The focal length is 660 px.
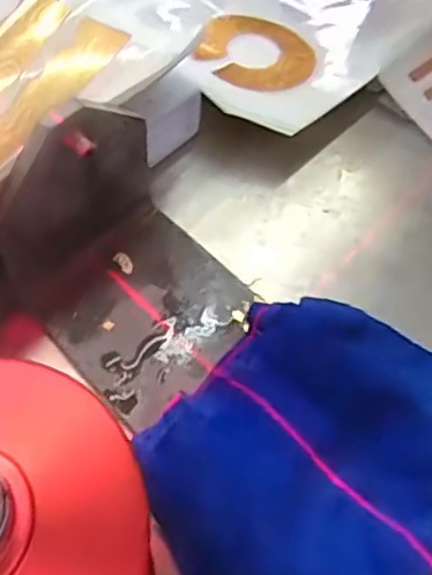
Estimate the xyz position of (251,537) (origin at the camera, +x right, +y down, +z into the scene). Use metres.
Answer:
(0.012, 0.100, 0.310)

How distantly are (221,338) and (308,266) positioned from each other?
7.7 centimetres

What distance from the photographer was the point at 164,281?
1.286 ft

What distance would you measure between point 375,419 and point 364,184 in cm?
17.1

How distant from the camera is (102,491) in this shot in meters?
0.20

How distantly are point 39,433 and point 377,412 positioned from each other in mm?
179

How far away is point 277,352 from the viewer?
0.34m

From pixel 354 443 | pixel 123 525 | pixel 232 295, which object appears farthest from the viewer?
pixel 232 295

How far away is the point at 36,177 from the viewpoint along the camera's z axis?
12.18 inches

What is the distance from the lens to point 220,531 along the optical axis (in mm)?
309

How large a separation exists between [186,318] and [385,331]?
0.341 ft

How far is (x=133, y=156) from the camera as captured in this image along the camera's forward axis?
0.36 metres

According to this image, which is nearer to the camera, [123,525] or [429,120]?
[123,525]

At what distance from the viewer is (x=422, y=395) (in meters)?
0.33

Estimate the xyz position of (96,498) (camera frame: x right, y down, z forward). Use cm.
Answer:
(-3.5, 5.8, 20.2)

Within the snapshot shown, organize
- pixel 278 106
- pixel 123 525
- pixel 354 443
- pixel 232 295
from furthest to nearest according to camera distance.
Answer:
pixel 278 106, pixel 232 295, pixel 354 443, pixel 123 525

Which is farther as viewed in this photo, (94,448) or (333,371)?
(333,371)

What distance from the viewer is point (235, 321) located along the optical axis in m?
0.38

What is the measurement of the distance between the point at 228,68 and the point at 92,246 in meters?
0.16

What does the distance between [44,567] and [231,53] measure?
0.35 metres

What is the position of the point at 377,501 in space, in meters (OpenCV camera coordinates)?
(0.068, 0.089, 0.330)

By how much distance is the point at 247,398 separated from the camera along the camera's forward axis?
0.35 metres

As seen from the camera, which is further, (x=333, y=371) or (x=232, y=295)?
(x=232, y=295)
